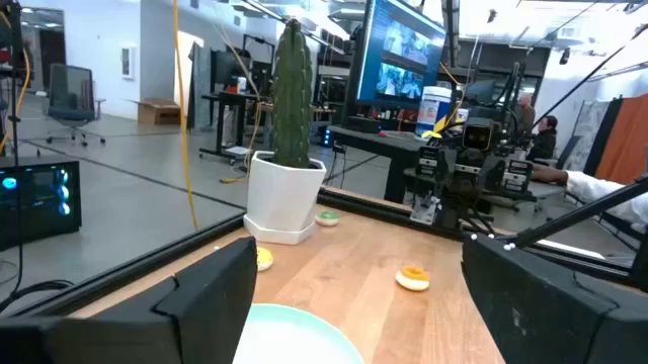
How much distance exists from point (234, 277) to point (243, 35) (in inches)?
230.60

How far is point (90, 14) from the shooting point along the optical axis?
5.103m

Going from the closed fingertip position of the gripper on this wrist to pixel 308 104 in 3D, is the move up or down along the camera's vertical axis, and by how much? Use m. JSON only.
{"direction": "up", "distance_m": 0.158}

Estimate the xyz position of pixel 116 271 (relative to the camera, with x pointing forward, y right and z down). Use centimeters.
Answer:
(39.6, -25.6, 10.5)

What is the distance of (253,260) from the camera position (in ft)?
0.330

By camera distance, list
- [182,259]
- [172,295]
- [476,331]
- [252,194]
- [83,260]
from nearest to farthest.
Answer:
[172,295] → [476,331] → [182,259] → [252,194] → [83,260]

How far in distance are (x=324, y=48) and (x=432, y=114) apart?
421.2cm

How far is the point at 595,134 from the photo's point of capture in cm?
452.1

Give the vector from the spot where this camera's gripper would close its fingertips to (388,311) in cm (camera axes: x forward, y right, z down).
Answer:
(32.0, 7.1, 14.7)

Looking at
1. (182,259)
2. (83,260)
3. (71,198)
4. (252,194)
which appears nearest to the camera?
(182,259)

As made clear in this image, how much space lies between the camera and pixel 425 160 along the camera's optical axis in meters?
0.600

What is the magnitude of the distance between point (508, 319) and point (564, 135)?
616.4cm

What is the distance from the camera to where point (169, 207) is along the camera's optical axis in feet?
8.884

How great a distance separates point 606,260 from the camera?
2.239 feet

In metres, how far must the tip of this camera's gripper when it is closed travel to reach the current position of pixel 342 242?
0.517

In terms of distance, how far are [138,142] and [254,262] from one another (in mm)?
5611

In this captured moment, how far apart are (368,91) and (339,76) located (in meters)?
3.785

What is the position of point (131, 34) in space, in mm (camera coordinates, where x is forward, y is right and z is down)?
(5354, -3227, -2483)

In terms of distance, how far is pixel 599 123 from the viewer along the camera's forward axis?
176.33 inches

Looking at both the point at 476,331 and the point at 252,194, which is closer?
the point at 476,331

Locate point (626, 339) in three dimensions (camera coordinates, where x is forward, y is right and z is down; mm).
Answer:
(53, 49, 25)

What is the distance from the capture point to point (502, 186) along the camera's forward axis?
55.4 cm

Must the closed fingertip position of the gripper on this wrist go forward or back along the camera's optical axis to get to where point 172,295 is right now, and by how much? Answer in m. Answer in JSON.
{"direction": "back", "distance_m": 0.044}

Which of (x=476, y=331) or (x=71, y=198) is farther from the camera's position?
(x=71, y=198)

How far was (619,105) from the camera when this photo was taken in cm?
431.1

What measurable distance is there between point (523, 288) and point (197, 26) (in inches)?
239.50

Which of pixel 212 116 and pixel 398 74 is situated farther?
pixel 212 116
